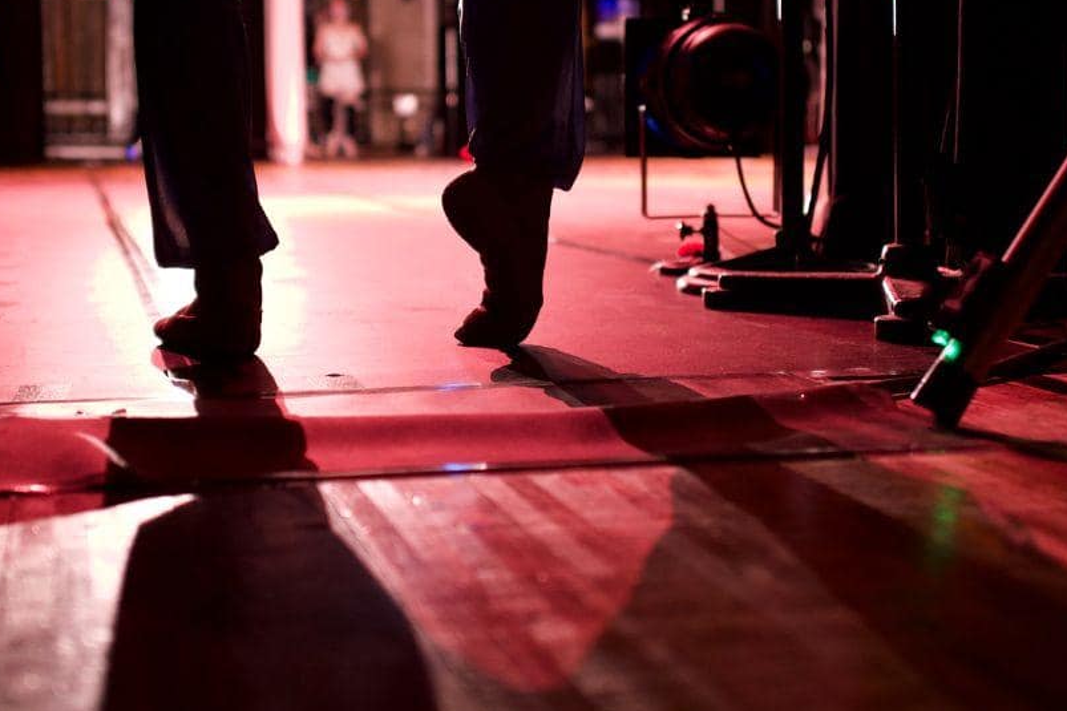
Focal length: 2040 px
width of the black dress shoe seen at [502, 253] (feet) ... 0.3
